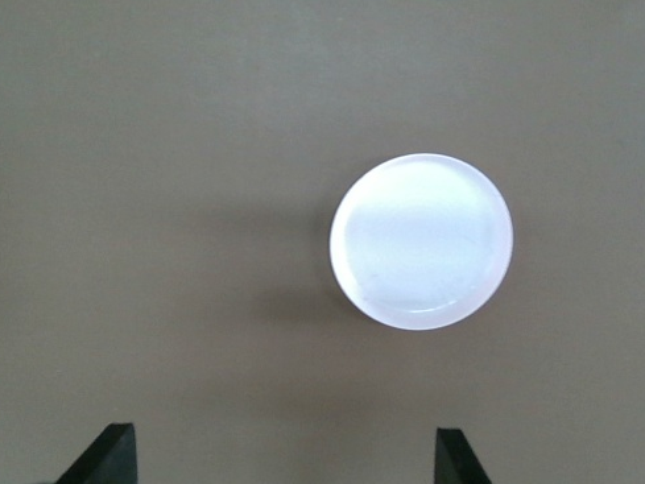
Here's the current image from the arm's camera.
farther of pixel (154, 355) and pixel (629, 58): pixel (154, 355)
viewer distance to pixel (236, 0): 491 mm
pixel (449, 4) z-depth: 489 mm
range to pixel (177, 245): 545 mm
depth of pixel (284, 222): 538 mm
